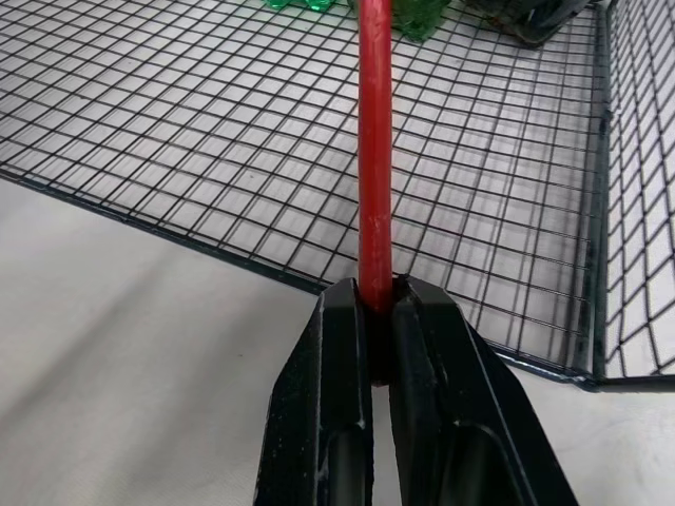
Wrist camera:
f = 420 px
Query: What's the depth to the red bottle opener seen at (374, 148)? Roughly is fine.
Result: Estimated at 8 centimetres.
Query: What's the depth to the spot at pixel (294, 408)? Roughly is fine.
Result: Estimated at 6 centimetres.
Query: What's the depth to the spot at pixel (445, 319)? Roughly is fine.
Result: Estimated at 7 centimetres.
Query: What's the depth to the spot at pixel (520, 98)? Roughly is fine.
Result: Estimated at 22 centimetres.
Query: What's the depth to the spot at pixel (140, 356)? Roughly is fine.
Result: Estimated at 13 centimetres.
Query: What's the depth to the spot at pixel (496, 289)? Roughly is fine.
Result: Estimated at 15 centimetres.
